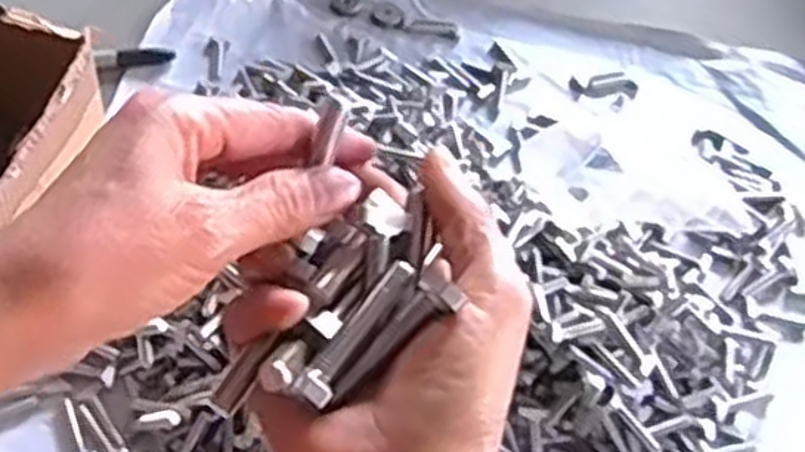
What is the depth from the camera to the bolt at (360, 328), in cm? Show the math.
Opposite edges: (392, 267), (334, 405)
True size across the line of sight ≈ 4.5 cm
Size in the image = √((392 - 334)² + (405 - 267)²) = 150 px
Focal length ≈ 990 px
Depth = focal length · true size / size in the image = 990 · 4.5 / 150 = 29.7 cm
